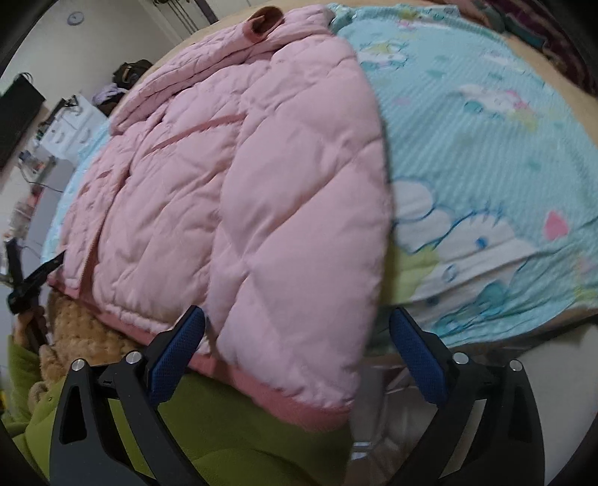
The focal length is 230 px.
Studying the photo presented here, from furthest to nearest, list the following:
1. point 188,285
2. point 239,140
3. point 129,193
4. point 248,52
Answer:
point 248,52
point 129,193
point 239,140
point 188,285

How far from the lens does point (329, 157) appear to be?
0.359ft

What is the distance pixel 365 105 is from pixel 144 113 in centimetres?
42.0

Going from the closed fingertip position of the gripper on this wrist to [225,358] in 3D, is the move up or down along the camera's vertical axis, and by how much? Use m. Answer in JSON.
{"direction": "down", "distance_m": 0.024}

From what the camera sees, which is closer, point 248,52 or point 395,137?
point 395,137

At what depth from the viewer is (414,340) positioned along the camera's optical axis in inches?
3.26

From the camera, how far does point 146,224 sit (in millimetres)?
144

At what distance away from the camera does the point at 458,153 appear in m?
0.12

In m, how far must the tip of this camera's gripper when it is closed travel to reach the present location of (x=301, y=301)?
0.04

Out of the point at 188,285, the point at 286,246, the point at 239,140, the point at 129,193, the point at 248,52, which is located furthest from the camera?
the point at 248,52

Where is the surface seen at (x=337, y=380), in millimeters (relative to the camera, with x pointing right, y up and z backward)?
(16, -55, -82)

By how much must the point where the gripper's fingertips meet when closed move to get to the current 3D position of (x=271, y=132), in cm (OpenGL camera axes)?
(-1.7, 10.7, -0.1)

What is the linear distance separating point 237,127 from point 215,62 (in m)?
0.21

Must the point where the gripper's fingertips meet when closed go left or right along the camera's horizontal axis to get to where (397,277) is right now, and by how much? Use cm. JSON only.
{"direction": "right", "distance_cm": 4.9}

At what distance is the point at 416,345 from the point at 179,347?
0.331 ft

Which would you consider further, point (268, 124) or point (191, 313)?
point (268, 124)

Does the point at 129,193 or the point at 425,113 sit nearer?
the point at 425,113

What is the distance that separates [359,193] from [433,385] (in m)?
0.09

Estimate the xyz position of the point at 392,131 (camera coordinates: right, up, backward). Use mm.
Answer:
(68, 82, -141)

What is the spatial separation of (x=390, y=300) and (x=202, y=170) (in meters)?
0.14

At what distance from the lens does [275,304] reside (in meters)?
0.10

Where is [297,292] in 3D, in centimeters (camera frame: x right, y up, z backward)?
(0.0, -1.9, -9.4)

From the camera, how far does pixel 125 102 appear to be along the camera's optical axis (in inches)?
11.29

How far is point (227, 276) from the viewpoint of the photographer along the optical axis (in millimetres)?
111

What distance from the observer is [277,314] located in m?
0.10

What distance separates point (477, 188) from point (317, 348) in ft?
0.41

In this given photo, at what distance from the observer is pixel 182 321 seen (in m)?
0.10
